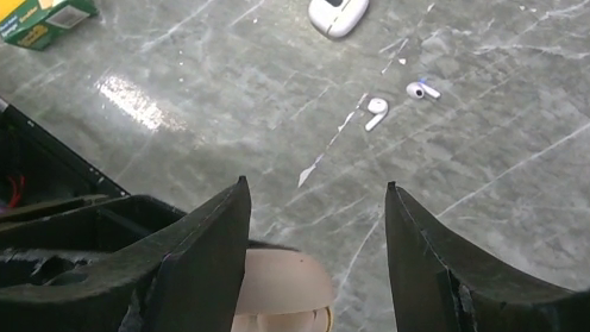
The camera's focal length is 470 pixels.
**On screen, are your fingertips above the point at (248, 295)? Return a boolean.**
True.

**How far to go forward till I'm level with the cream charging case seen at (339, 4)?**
0.274 m.

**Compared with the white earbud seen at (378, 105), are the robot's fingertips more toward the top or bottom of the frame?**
Bottom.

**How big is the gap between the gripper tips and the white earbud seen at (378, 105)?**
0.288 m.

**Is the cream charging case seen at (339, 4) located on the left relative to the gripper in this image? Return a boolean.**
False

